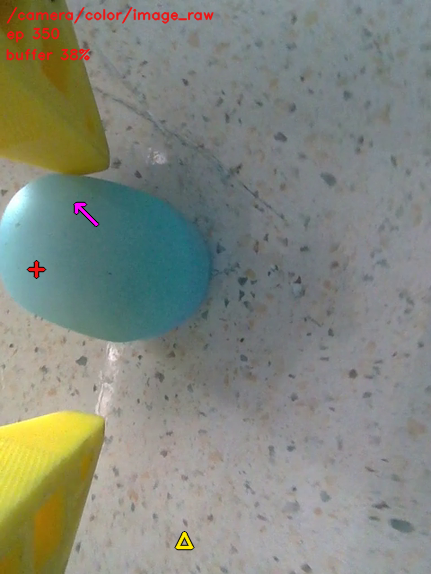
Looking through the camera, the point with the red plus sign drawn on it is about 0.09 meters away.
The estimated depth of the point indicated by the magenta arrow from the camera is 0.09 meters.
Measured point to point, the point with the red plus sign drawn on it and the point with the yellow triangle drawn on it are 0.09 meters apart.
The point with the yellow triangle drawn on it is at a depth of 0.11 meters.
